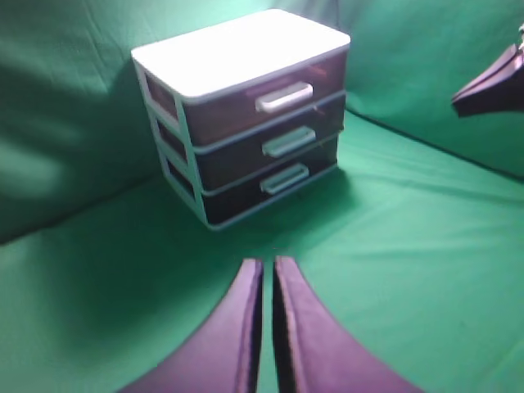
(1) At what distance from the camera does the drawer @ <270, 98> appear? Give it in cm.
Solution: Close to 66.7 cm.
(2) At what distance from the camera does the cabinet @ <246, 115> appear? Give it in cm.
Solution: Close to 67.0 cm.
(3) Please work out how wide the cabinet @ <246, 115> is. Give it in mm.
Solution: 400 mm, roughly.
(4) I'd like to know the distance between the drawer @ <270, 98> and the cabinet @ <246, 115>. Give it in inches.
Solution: My estimate is 1.9 in.
